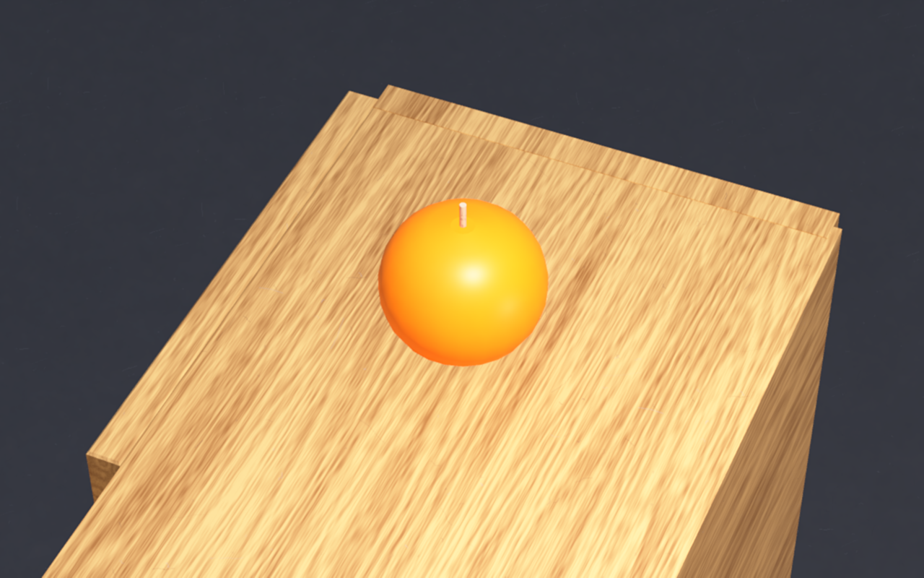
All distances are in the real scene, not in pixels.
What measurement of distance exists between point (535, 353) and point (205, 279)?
5.721 feet

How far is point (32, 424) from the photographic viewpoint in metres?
2.49

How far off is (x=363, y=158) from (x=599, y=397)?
0.16 meters

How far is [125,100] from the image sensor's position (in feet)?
9.35

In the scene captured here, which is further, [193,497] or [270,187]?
[270,187]

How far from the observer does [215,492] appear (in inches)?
34.46

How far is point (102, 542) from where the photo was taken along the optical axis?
0.86 meters

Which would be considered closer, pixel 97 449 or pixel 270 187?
pixel 97 449

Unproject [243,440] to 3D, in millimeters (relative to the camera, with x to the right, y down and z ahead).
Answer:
(-80, 55, 893)

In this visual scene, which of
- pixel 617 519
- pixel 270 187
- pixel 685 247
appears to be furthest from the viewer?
pixel 270 187

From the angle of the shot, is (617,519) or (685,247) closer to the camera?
(617,519)

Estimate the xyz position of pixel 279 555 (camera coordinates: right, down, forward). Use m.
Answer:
(-0.064, 0.093, 0.855)

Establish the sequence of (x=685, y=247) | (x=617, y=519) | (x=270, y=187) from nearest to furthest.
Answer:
(x=617, y=519) → (x=685, y=247) → (x=270, y=187)

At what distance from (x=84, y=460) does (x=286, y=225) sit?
5.016 feet

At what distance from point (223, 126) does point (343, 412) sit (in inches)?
76.53

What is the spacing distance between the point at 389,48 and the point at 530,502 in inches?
81.87

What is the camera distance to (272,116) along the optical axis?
2829 millimetres

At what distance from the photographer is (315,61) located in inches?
114.14

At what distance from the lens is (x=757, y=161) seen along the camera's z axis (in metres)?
2.77

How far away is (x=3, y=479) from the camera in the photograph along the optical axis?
8.006 ft

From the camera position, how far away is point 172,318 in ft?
8.53

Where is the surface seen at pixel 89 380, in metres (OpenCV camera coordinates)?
(-0.387, 0.095, 2.535)
